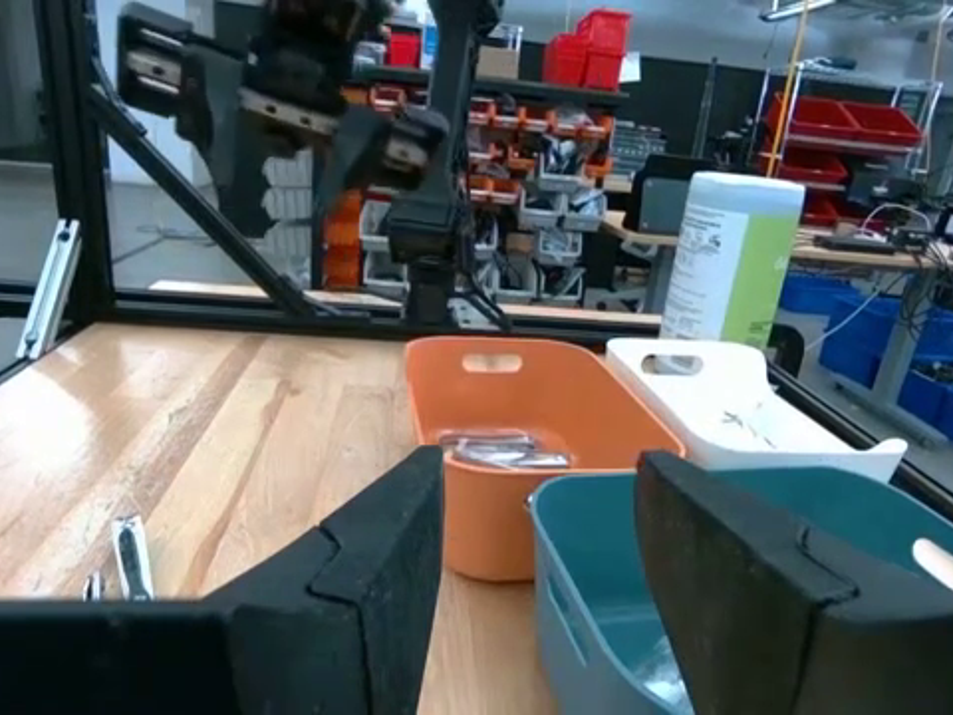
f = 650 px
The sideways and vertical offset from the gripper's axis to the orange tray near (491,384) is 0.3 centimeters to the right and 15.2 centimeters down.
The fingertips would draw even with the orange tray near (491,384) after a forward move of 40.2 centimeters.
